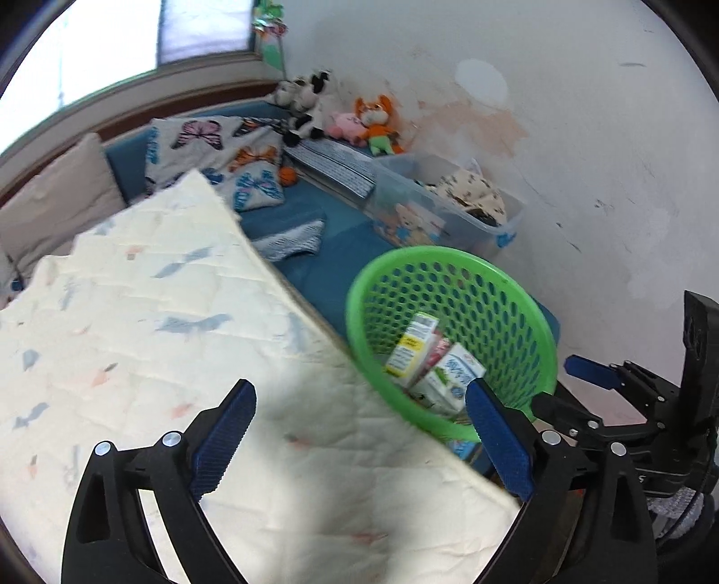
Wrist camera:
| farther item, the point at (146, 166) vs the point at (305, 344) | The point at (146, 166). |
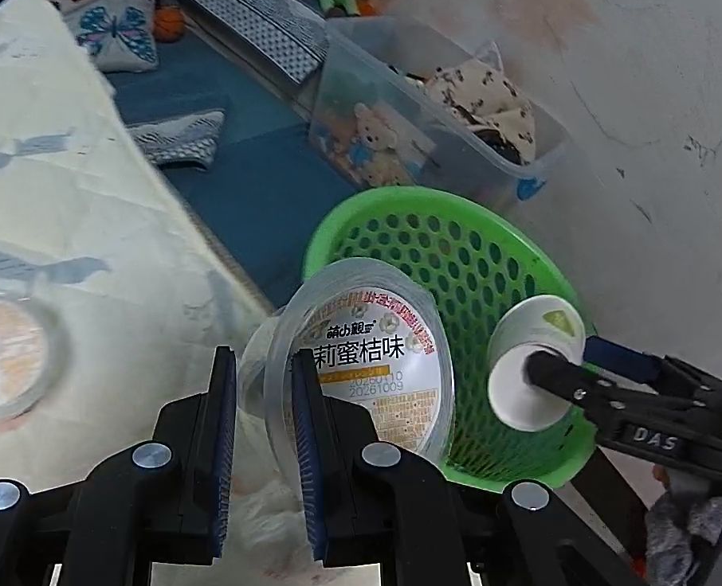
| farther item, the point at (398, 419) vs the point at (567, 17) | The point at (567, 17). |
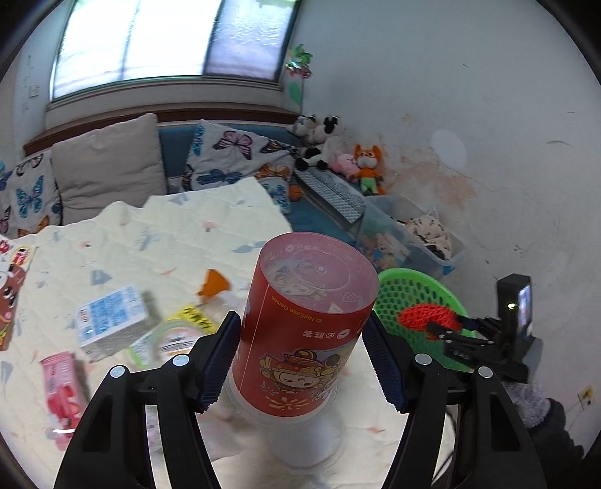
| farther item, the point at (250, 255) vs the point at (219, 181) | The point at (219, 181). |
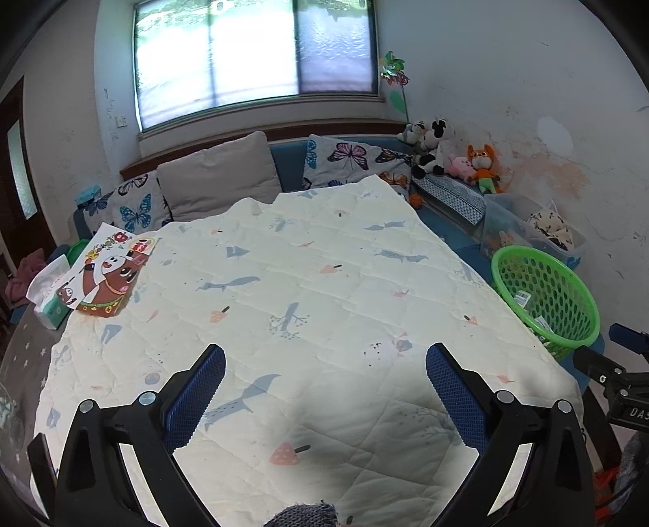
| farther item, the point at (227, 240) vs the point at (353, 109) | The point at (353, 109). |
